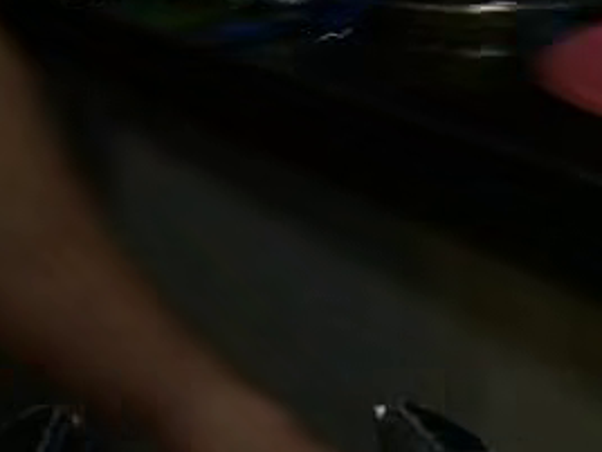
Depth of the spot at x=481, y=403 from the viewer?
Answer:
466 millimeters.
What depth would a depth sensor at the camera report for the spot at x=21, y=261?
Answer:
382 millimeters.
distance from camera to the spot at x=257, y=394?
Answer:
429 millimeters.
